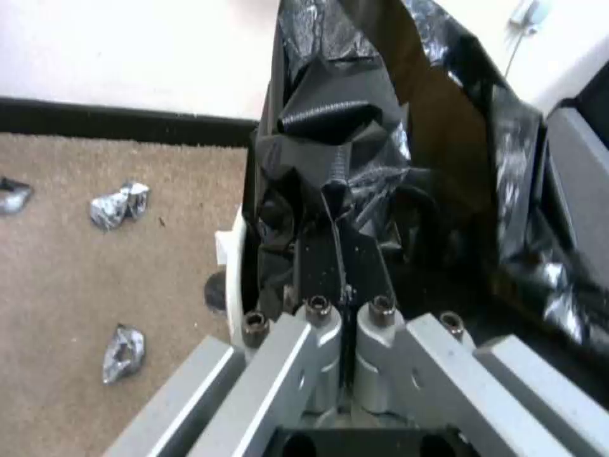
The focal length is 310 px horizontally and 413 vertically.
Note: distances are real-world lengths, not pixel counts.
1. Any idea how far the point at (x=172, y=299) is from the point at (x=266, y=69)?
Roughly 34.4 cm.
2. Report the depth value at the point at (x=70, y=352).
Maybe 41.5 cm.
3. I'd like to know how much farther the point at (x=169, y=52) is than the point at (x=37, y=377) from where the camera is.
Close to 11.5 cm.
4. What's the distance from my viewpoint to the point at (x=172, y=299)?
Estimated at 48.6 cm.
5. What depth does the camera see the point at (x=266, y=69) at?
About 56.9 cm.
6. In this picture, how far from the camera is the point at (x=236, y=84)?
Depth: 57.8 cm.
7. From this vantage point, how far off is the point at (x=92, y=123)?
Its depth is about 55.1 cm.
